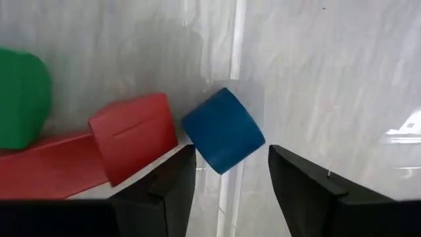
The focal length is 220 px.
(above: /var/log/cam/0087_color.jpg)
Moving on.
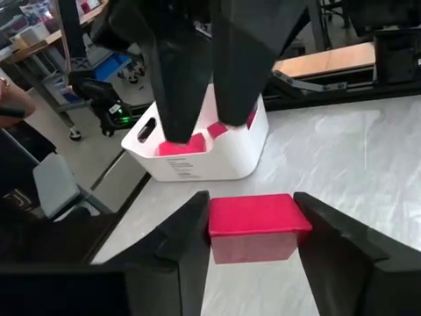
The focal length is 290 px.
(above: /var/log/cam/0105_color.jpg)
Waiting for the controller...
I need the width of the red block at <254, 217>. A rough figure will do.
3 cm
